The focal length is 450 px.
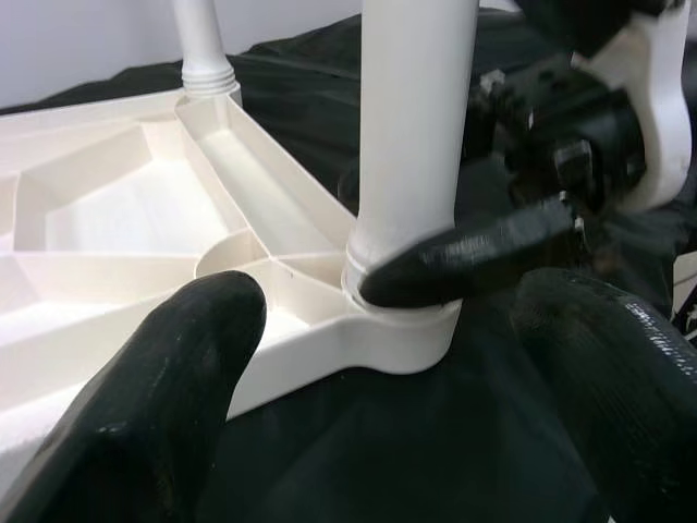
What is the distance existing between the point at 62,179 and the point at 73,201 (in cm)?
1.5

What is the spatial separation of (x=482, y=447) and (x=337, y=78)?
0.404 metres

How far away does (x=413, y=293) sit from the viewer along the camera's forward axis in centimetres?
15.4

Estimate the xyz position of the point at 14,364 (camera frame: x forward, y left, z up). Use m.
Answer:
(0.169, 0.130, -0.039)

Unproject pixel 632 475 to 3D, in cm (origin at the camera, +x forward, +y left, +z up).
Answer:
(6.4, -4.1, -3.1)

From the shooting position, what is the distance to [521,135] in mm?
158

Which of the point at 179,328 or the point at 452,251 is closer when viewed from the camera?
the point at 179,328

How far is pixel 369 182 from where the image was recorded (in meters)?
0.160

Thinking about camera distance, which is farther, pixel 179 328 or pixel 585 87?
pixel 585 87

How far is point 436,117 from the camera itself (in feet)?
0.464

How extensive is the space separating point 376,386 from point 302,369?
0.034m

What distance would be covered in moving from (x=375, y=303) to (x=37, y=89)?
46.7cm

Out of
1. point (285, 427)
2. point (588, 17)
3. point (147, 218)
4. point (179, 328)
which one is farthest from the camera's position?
point (147, 218)

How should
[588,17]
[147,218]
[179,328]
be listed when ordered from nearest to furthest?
1. [179,328]
2. [588,17]
3. [147,218]

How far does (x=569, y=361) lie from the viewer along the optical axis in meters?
0.079

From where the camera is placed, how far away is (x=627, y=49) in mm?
137

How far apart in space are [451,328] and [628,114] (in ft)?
0.344

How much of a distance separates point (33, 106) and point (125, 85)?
0.293ft

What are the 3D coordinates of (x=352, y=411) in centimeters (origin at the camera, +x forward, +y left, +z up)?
(18.5, 0.0, -6.2)

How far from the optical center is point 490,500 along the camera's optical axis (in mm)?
156

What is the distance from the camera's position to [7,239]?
0.806 feet

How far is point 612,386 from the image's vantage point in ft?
0.222

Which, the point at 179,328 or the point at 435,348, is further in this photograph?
the point at 435,348
